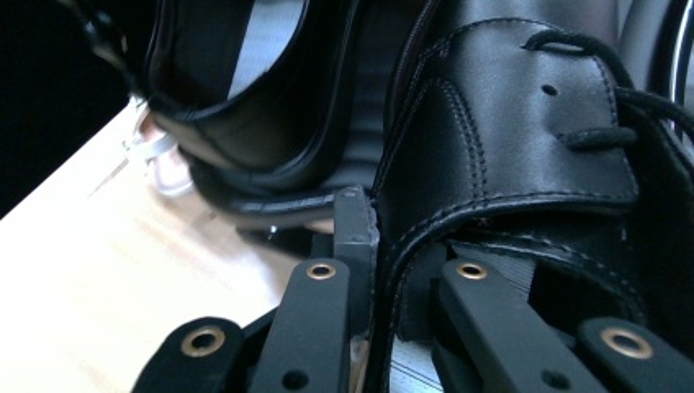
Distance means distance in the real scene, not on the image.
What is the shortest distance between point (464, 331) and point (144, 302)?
32.6 centimetres

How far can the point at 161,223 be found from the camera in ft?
1.157

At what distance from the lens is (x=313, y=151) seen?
0.623 feet

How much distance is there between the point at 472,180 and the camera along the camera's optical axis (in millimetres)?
79

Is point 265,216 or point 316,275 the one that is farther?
point 265,216

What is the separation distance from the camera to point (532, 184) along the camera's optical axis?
0.075 metres

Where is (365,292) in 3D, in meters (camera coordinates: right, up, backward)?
(0.005, -0.023, -0.084)

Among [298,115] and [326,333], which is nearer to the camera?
[326,333]

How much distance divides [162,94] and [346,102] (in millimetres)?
98

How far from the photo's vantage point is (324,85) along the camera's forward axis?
18.4 cm

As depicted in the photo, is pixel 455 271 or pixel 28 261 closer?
pixel 455 271

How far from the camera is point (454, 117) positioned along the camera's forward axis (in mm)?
90

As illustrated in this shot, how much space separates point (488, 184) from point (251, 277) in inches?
10.60

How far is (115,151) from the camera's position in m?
0.417

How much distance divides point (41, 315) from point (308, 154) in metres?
0.312

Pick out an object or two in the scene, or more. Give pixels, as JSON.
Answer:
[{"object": "black leather lace-up shoe", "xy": [524, 140]}]

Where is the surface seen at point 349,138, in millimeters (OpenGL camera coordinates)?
(2, 36, -220)

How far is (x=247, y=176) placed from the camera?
197 millimetres
